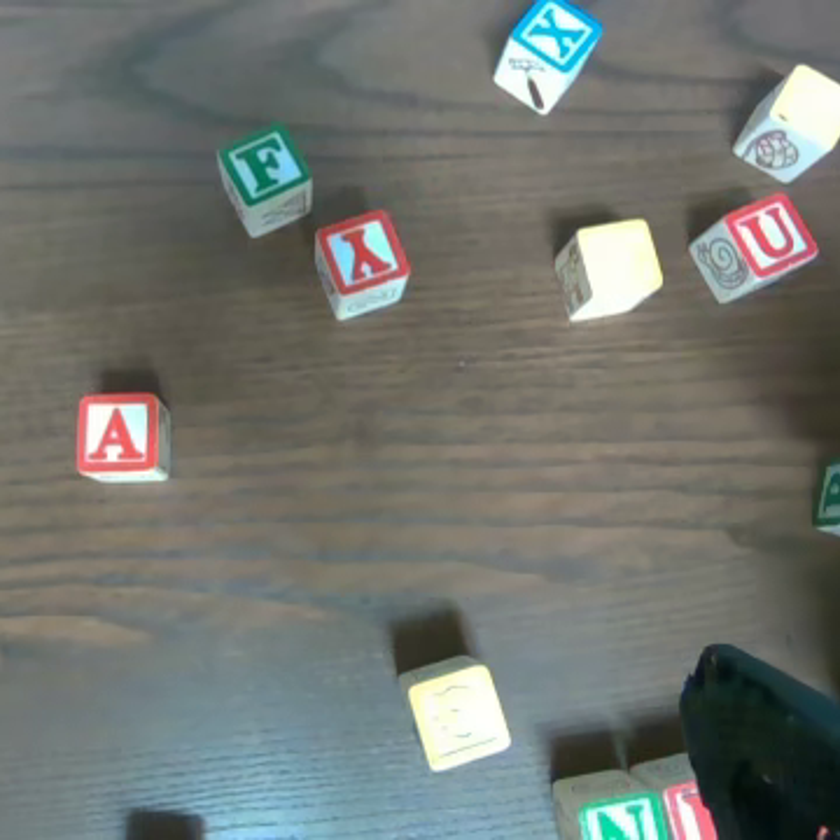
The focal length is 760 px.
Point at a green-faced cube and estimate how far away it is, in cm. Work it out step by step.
Location: (264, 166)
Opposite edges: (246, 137), (288, 223)
Size in the image = sqrt((288 - 246)^2 + (223 - 137)^2) = 96 px
Actual size ≈ 3.9 cm
Distance = focal length * actual size / size in the image = 760 * 3.9 / 96 = 30.9 cm
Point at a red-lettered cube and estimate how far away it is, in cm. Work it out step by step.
Location: (124, 439)
Opposite edges: (78, 438), (169, 438)
Size in the image = 169 - 78 = 91 px
Actual size ≈ 3.4 cm
Distance = focal length * actual size / size in the image = 760 * 3.4 / 91 = 28.4 cm
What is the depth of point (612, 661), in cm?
30.2
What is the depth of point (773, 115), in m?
0.315
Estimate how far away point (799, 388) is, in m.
0.324
